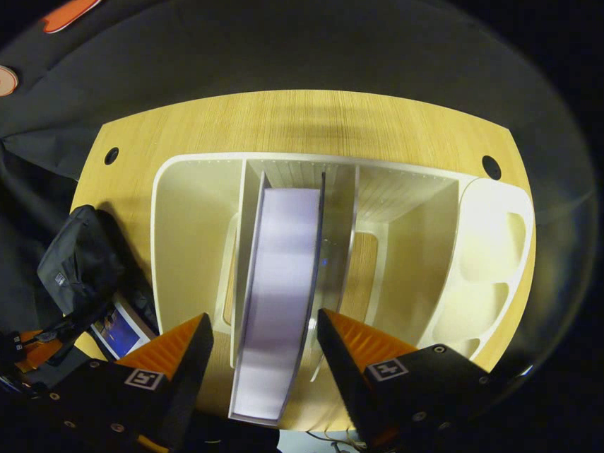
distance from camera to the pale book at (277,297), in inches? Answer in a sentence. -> From the lens, the pale book at (277,297) is about 4.3 in away.
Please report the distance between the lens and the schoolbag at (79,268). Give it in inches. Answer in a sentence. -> The schoolbag at (79,268) lies at roughly 10.4 in from the camera.
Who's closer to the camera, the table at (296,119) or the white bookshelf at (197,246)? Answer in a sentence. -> Of the white bookshelf at (197,246) and the table at (296,119), the one nearer the lens is the white bookshelf.
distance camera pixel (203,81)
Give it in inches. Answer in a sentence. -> In camera coordinates, pixel (203,81) has a depth of 12.4 in.
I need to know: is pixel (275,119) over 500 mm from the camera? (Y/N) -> N.
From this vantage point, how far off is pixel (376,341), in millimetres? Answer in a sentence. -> In this image, the depth of pixel (376,341) is roughly 102 mm.
